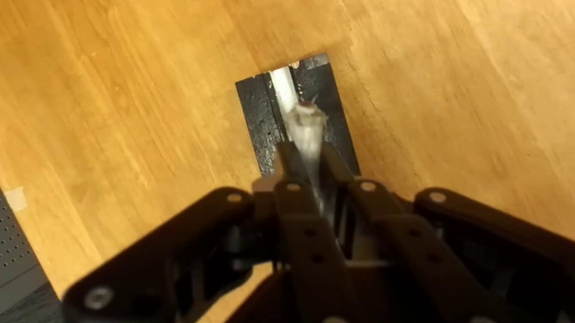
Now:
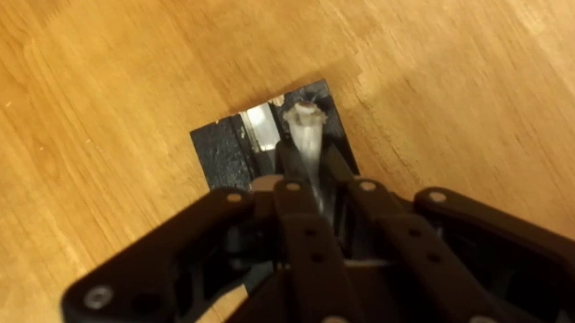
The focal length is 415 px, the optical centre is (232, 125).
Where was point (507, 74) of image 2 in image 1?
[452, 51]
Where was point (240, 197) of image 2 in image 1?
on the gripper
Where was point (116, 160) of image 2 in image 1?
[172, 99]
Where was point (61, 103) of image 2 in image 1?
[134, 55]
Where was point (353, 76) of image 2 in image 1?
[347, 47]
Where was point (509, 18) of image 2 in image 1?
[457, 12]
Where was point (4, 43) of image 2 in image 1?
[93, 8]
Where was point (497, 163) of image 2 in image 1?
[440, 112]
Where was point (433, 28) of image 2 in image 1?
[405, 16]
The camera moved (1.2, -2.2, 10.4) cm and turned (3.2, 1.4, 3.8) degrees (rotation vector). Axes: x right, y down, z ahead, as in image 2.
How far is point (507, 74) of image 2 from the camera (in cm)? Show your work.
Match in image 1: (452, 51)
Lens distortion: small
Corrected for the turn = (452, 51) rotated by (-3.2, -1.4, -3.8) degrees = (433, 62)
Disparity in x = 433 - 507 = -74 px
Pixels from centre = 433 - 232 = 201 px
Depth = (focal length · move right - pixels from centre · move ahead) / disparity = (415 · 1.2 - 201 · 10.4) / (-74) = (498 - 2090.4) / (-74) = -1592.4 / (-74) = 21.5 cm
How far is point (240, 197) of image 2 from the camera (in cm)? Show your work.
Match in image 1: it moves with the camera, so can't triangulate
Depth ≈ 12.0 cm
